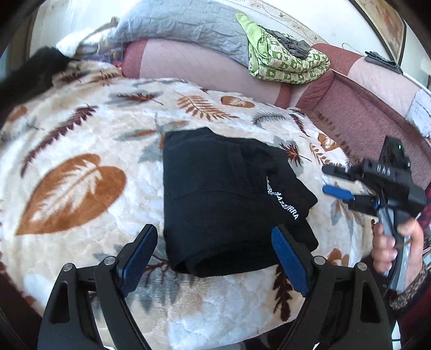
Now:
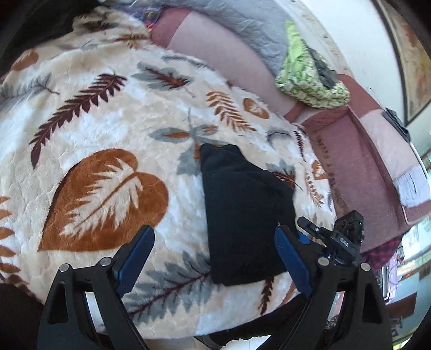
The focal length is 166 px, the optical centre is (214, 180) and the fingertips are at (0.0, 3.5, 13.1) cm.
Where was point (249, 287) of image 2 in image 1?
[247, 280]
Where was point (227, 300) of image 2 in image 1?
[210, 299]
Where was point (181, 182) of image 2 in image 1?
[142, 168]
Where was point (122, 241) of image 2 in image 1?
[74, 222]
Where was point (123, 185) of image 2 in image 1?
[84, 177]
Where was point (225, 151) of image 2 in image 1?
[190, 131]
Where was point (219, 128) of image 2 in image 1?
[191, 121]
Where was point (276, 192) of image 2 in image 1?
[261, 153]
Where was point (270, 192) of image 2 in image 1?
[251, 152]
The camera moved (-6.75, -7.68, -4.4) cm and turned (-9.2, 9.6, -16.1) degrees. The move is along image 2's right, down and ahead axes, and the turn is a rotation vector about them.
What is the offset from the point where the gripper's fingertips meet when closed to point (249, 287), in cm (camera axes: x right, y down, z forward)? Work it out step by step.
In image 1: (247, 280)
Lens distortion: too large to triangulate
Depth by eye ≈ 19.9 cm
Right of the camera ≈ 5.1 cm
Down from the camera ≈ 15.5 cm
Offset = (right, down, depth) - fingertips = (5.1, 15.5, 19.9) - (0.0, 3.5, 13.1) = (5.1, 12.0, 6.8) cm
Is that point where the fingertips would close? no
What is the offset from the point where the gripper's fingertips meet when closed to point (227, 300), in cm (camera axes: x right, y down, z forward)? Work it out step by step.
In image 1: (210, 299)
Lens distortion: too large to triangulate
Depth by eye ≈ 17.3 cm
Right of the camera ≈ 1.7 cm
Down from the camera ≈ 15.5 cm
Offset = (right, down, depth) - fingertips = (1.7, 15.5, 17.3) - (0.0, 3.5, 13.1) = (1.7, 12.0, 4.2) cm
Is that point where the fingertips would close? no
